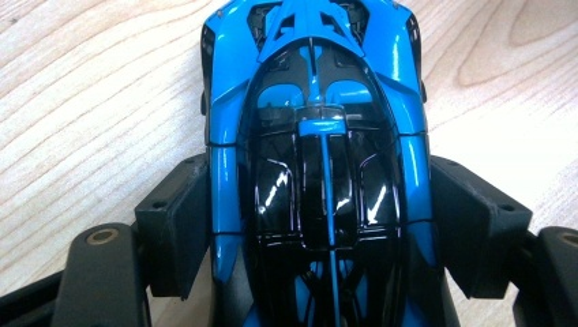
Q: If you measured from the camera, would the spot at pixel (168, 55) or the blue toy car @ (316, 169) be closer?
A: The blue toy car @ (316, 169).
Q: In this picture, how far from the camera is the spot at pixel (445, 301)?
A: 7.0 cm.
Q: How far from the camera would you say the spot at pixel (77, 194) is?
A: 10.7 cm.
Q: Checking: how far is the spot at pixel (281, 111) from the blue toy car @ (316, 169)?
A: 1.8 cm.
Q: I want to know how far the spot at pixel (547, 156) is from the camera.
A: 10.9 cm.
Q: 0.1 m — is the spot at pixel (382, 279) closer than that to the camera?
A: Yes.
